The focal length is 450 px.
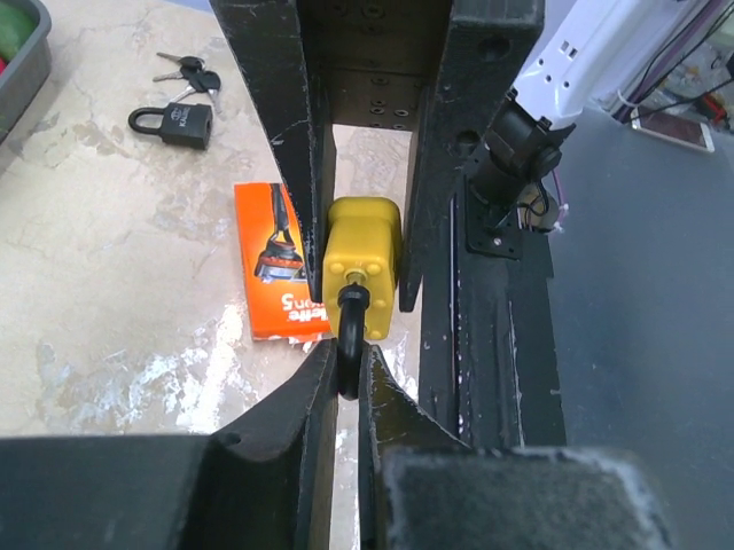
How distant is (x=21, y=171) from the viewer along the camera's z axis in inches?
17.74

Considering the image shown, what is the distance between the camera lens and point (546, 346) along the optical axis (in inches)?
19.15

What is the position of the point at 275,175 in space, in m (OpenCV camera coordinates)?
(-0.116, -0.121, 0.527)

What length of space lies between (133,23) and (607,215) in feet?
2.306

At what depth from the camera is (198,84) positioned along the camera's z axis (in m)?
0.564

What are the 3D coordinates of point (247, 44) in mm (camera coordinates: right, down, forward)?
(-32, -60, 113)

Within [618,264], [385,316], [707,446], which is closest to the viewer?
[385,316]

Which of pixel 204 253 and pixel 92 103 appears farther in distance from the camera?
pixel 92 103

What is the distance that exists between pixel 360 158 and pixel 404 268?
43.0cm

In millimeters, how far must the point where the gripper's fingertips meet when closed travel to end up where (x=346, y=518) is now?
276

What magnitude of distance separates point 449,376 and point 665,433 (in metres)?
0.241

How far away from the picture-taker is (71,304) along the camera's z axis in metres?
0.397

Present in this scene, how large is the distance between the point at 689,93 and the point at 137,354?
95.1cm

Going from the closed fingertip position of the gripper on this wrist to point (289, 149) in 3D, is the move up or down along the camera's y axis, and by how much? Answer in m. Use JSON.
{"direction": "up", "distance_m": 0.066}

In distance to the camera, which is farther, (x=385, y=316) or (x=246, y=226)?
(x=246, y=226)

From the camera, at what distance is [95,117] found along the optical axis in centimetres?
50.7

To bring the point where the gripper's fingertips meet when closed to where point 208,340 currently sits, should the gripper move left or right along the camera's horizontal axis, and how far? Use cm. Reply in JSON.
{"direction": "left", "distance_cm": 14.5}

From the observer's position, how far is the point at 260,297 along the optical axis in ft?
1.377

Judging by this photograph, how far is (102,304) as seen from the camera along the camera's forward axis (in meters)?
0.403

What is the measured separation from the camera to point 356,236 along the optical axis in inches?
6.22

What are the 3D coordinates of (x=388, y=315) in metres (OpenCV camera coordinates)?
(0.005, 0.014, 0.168)

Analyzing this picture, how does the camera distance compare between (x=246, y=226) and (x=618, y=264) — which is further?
(x=618, y=264)

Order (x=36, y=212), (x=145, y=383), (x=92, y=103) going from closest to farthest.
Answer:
(x=145, y=383) → (x=36, y=212) → (x=92, y=103)

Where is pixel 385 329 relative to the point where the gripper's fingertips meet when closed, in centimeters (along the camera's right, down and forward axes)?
(1.3, -0.5, 2.6)

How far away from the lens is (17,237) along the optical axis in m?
0.415

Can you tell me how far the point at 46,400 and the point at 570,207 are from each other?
62.1cm

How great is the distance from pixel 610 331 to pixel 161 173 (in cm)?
54.2
